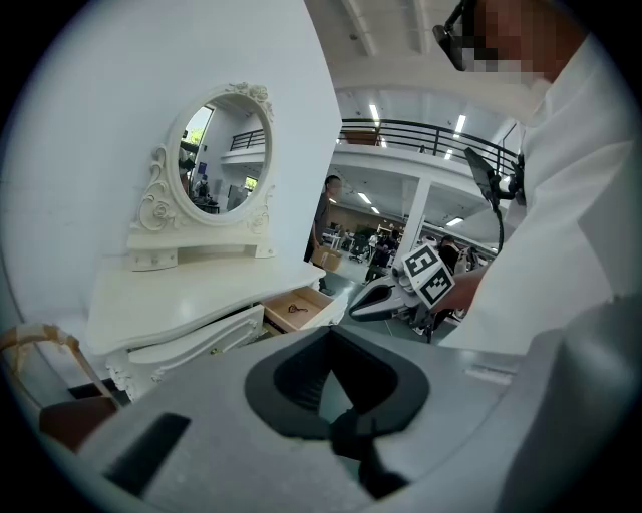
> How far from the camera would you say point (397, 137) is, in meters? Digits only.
2.883
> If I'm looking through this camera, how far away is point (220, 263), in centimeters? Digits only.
63.1
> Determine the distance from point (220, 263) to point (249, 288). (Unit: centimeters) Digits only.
24.0
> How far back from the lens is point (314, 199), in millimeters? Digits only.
1407
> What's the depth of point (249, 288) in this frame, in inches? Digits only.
21.3
